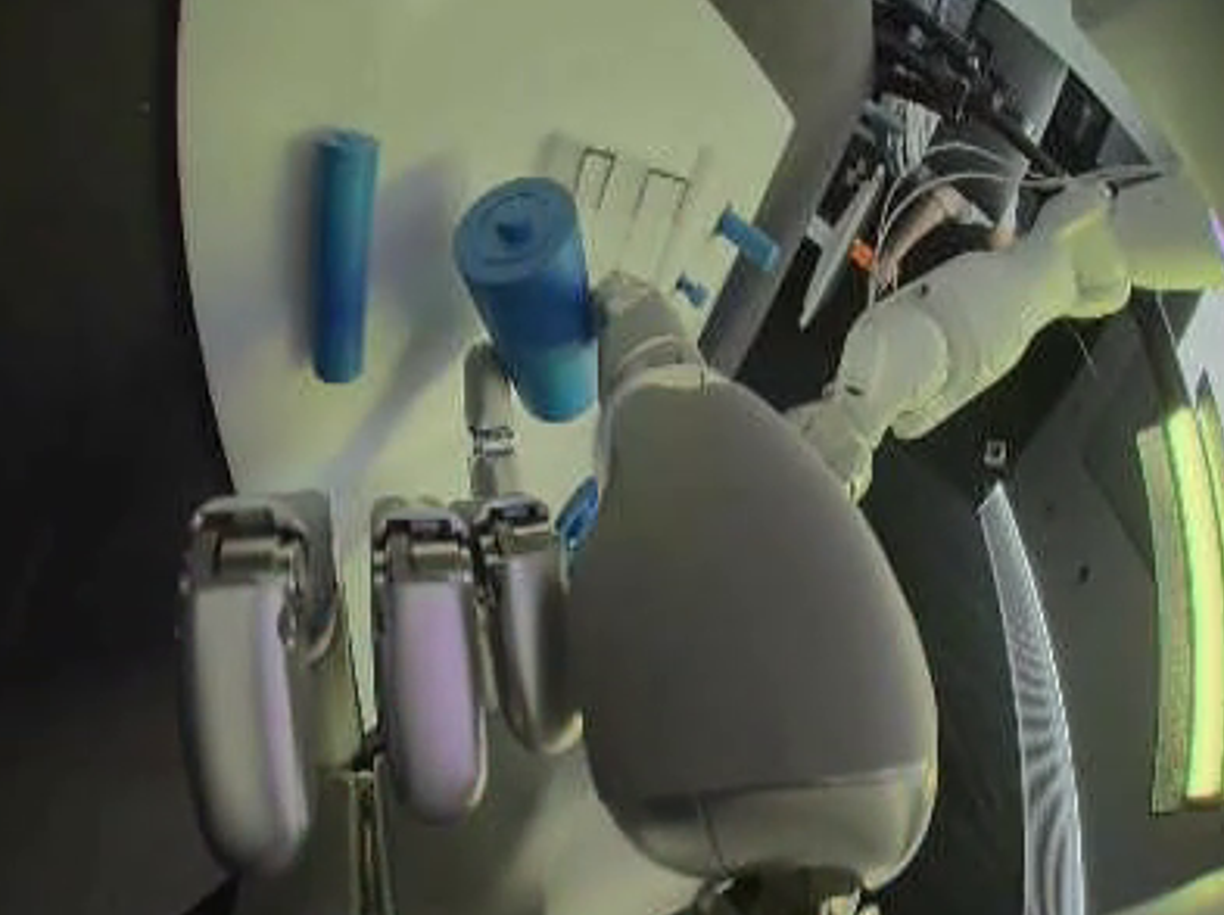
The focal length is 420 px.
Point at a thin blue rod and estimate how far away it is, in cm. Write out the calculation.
Location: (347, 256)
Edges: (329, 381), (348, 133)
Span in the image = √((348 − 329)² + (381 − 133)²) = 249 px
Physical span ≈ 5.0 cm
Depth = focal length × physical span / span in the image = 420 × 5.0 / 249 = 8.4 cm
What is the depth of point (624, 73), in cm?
13.6
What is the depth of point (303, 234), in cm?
8.6
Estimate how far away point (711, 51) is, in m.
0.163
